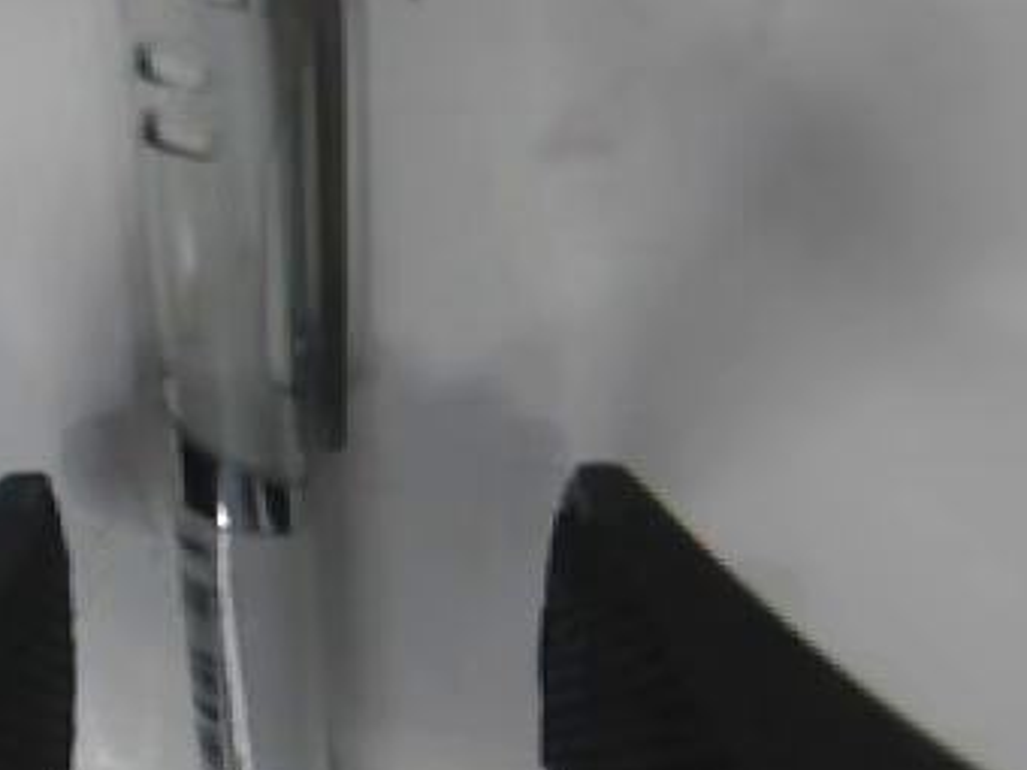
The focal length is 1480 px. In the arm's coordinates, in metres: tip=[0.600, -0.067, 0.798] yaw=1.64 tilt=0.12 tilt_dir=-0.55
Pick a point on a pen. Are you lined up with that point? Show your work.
Pen: at (246, 442)
Going straight down, the gripper lands at: (298, 513)
Gap right in the picture ≈ -0.003 m
Gap up in the picture ≈ 0.009 m
Picture right, in the arm's axes = (cos(yaw), sin(yaw)) = (cos(1.64), sin(1.64)) = (-0.069, 0.998)
Picture up, in the arm's axes = (-sin(yaw), cos(yaw)) = (-0.998, -0.069)
Move = gap right × picture right + gap up × picture up = -0.003 × (-0.069, 0.998) + 0.009 × (-0.998, -0.069) = (-0.009, -0.004) m
New position = tip + move = (0.600, -0.067) + (-0.009, -0.004) = (0.591, -0.071) m
Length of the move = √((-0.009)² + (-0.004)²) = 0.010 m
Lined up (within 0.02 m)? 0.010 < 0.02, so yes
